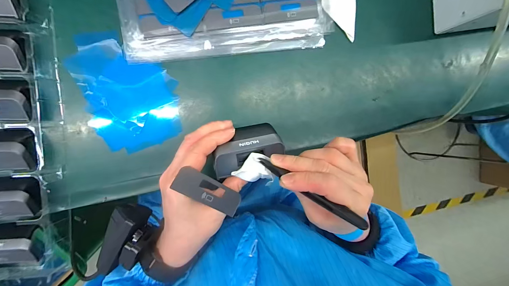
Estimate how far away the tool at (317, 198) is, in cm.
19.5
